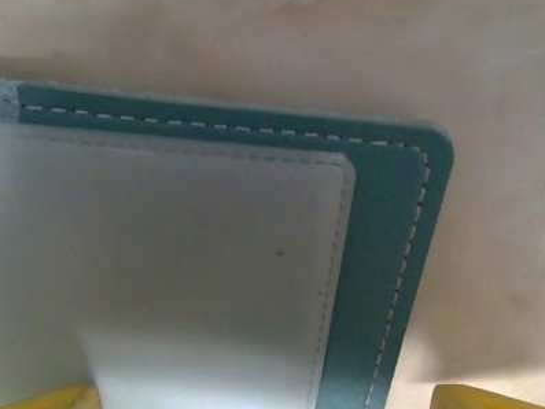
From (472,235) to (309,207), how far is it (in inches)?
1.11

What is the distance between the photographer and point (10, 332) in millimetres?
87

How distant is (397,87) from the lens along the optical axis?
7.6cm

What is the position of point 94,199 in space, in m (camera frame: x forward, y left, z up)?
(0.078, 0.026, 0.001)

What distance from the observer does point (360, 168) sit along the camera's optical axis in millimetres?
79

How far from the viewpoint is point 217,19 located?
0.071m

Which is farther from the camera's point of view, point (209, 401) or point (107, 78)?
point (209, 401)

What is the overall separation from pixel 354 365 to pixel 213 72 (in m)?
0.056

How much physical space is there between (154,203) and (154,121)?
0.012 metres

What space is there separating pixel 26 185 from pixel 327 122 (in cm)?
4.4

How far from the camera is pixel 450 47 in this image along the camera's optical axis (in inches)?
2.93

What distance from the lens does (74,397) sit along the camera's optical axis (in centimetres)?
8.3

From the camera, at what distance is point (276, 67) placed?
0.074m

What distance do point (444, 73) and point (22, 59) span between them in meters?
0.058

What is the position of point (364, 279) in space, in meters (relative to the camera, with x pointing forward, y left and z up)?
(0.087, -0.015, -0.012)

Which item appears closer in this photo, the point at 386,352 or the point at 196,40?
the point at 196,40

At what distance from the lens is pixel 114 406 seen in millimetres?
95

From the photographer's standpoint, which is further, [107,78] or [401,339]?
[401,339]

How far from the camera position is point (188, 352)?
91 millimetres

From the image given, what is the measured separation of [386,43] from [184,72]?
1.09 inches

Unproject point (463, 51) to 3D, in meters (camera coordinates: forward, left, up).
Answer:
(0.075, -0.026, 0.021)
